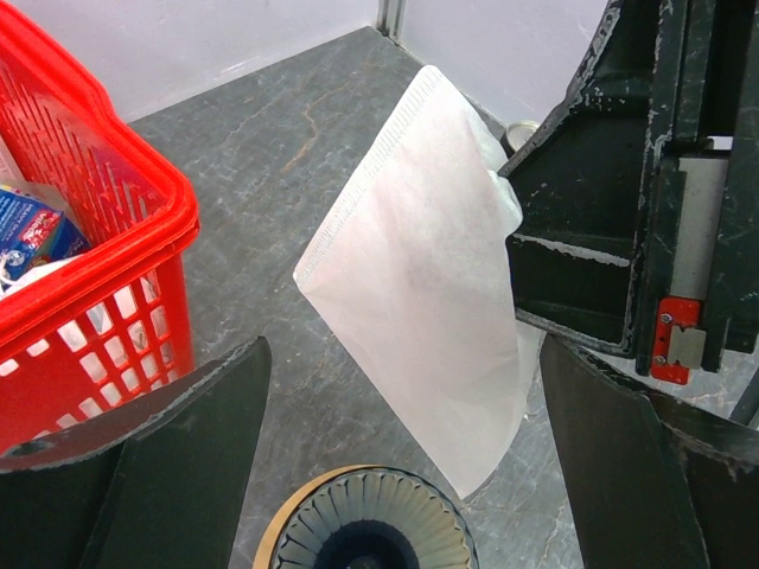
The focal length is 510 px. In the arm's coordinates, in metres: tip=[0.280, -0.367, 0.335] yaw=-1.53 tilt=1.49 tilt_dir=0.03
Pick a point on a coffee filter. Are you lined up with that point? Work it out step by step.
Coffee filter: at (423, 261)
Spot straight below the gripper: (363, 491)
Error right in the picture ≈ 0.005 m
Error up in the picture ≈ 0.030 m
Picture right, in the arm's axes = (cos(yaw), sin(yaw)) = (cos(-1.53), sin(-1.53)) = (0.041, -0.999)
Picture up, in the arm's axes = (-sin(yaw), cos(yaw)) = (0.999, 0.041)
Move = error right × picture right + error up × picture up = 0.005 × (0.041, -0.999) + 0.030 × (0.999, 0.041) = (0.030, -0.004) m
Target = tip + move = (0.280, -0.367) + (0.030, -0.004) = (0.310, -0.371) m
Distance to move = √(0.030² + (-0.004)²) = 0.030 m
Lined up (within 0.02 m)? 0.030 ≥ 0.02, so no
